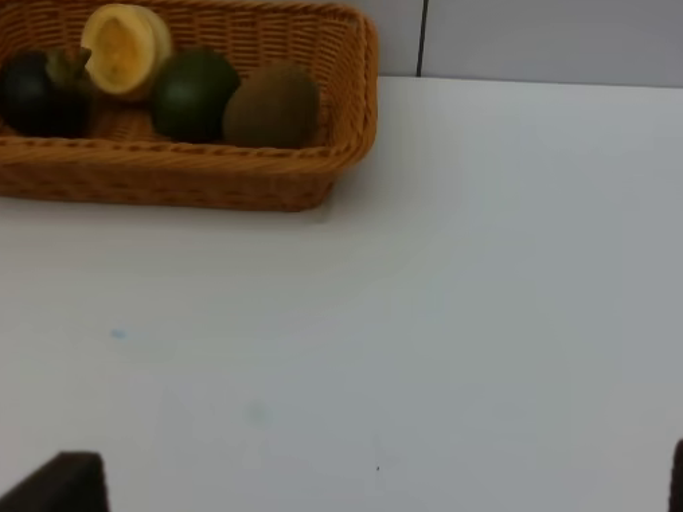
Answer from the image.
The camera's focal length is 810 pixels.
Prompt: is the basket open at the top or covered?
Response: It's open at the top, with no cover on it.

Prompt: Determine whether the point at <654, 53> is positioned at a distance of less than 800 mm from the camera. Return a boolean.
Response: True

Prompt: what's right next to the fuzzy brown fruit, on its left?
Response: A dark green round fruit is right next to it on the left.

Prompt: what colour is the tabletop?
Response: The tabletop is white.

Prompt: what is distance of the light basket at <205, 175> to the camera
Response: 509 mm

